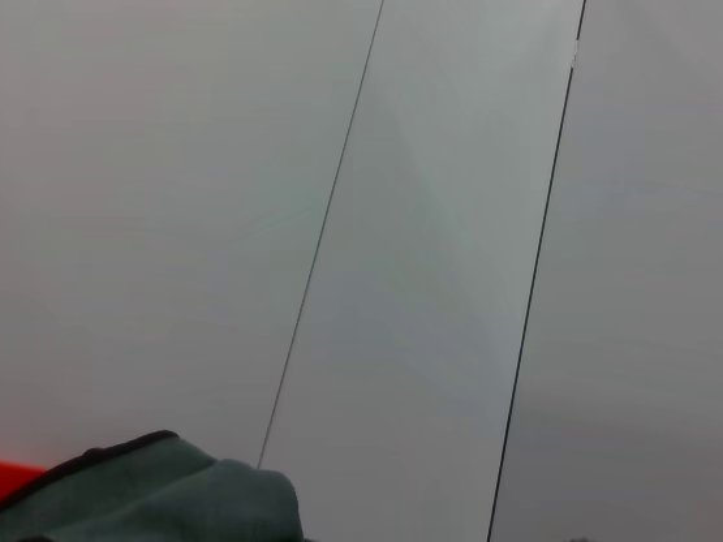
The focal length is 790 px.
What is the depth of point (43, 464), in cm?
47.1
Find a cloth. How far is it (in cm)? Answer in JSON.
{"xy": [214, 502], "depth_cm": 39.2}
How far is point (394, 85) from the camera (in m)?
0.76
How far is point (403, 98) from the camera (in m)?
0.78
